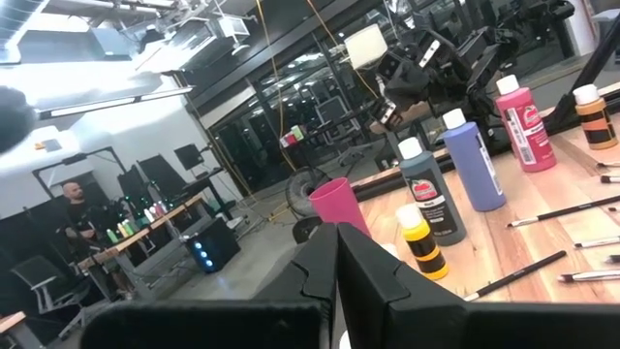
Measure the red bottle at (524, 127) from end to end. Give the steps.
Actual size ≈ 16.3 cm
Opposite edges: (505, 77), (541, 170)
Size in pixels = √((541 - 505)² + (170 - 77)²) = 100 px
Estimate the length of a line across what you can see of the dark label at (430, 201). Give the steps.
Actual size ≈ 9.8 cm
Opposite edges: (419, 174), (445, 235)
Size in pixels = √((445 - 419)² + (235 - 174)²) = 66 px
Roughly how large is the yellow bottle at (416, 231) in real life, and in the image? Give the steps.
Actual size ≈ 10.1 cm
Opposite edges: (404, 206), (439, 278)
Size in pixels = √((439 - 404)² + (278 - 206)²) = 80 px
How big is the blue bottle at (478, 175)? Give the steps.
Actual size ≈ 16.5 cm
Opposite edges: (451, 112), (493, 210)
Size in pixels = √((493 - 451)² + (210 - 112)²) = 107 px
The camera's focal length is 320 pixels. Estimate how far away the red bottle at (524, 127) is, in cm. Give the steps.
Distance = focal length × actual size / size in pixels = 320 × 16.3 / 100 = 52.2 cm
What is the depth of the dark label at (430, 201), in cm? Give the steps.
Distance = focal length × actual size / size in pixels = 320 × 9.8 / 66 = 47.5 cm
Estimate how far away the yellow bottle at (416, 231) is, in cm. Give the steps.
Distance = focal length × actual size / size in pixels = 320 × 10.1 / 80 = 40.4 cm
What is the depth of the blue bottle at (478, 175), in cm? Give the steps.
Distance = focal length × actual size / size in pixels = 320 × 16.5 / 107 = 49.3 cm
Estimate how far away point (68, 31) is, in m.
3.347
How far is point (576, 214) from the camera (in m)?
0.381
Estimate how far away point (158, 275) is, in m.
3.328
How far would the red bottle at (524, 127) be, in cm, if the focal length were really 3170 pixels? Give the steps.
Distance = focal length × actual size / size in pixels = 3170 × 16.3 / 100 = 516.7 cm
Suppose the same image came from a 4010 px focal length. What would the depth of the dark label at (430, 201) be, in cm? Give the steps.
Distance = focal length × actual size / size in pixels = 4010 × 9.8 / 66 = 595.4 cm
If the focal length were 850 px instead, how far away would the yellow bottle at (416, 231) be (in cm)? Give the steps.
Distance = focal length × actual size / size in pixels = 850 × 10.1 / 80 = 107.3 cm
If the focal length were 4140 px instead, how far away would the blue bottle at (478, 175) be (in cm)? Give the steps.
Distance = focal length × actual size / size in pixels = 4140 × 16.5 / 107 = 638.4 cm
